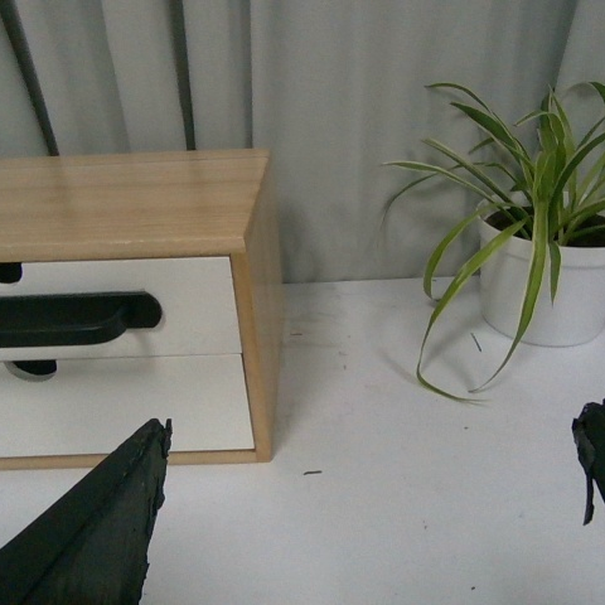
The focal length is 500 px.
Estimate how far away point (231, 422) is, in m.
0.418
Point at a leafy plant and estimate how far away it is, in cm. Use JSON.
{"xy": [550, 188], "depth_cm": 51.4}
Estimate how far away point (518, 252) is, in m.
0.525
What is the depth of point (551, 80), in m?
0.582
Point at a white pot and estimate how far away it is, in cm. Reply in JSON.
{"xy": [591, 271], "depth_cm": 50.7}
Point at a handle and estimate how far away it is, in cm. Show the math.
Location: (51, 320)
Edge pixels: (33, 296), (35, 345)
Span in the image = √((35 − 33)² + (345 − 296)²) = 49 px
True span ≈ 3.5 cm
Distance from the camera = focal length × true span ÷ span in the image = 500 × 3.5 ÷ 49 = 35.7 cm
